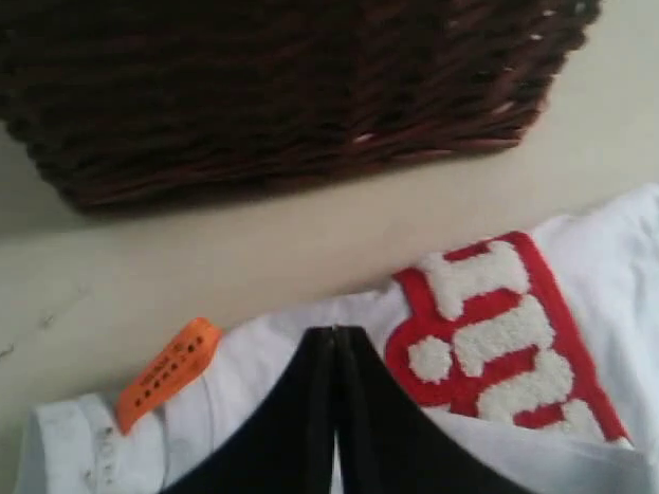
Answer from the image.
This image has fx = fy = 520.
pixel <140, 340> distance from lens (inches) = 10.1
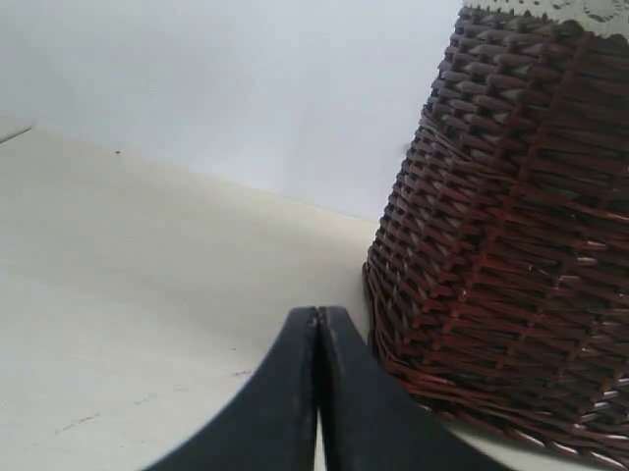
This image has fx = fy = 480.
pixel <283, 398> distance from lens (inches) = 3.0
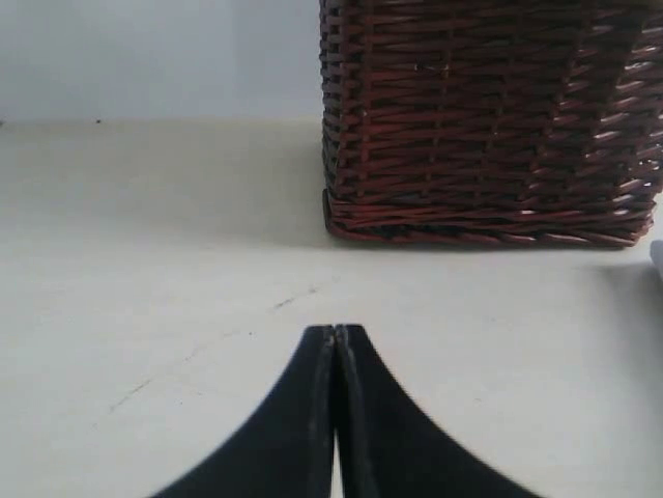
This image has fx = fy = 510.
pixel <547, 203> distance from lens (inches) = 16.1
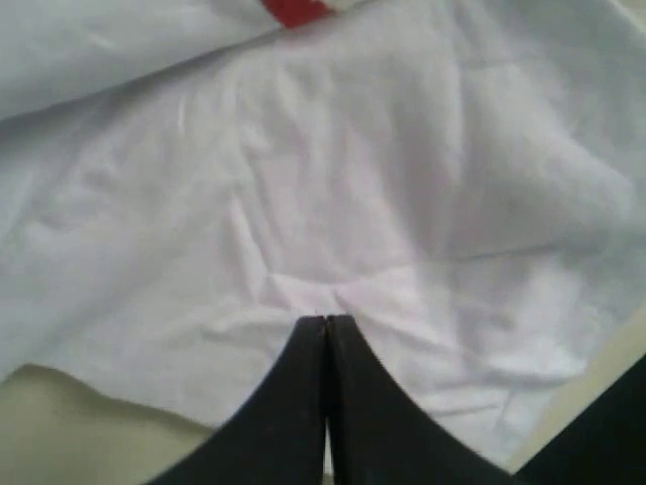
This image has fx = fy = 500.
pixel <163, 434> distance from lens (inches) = 6.9
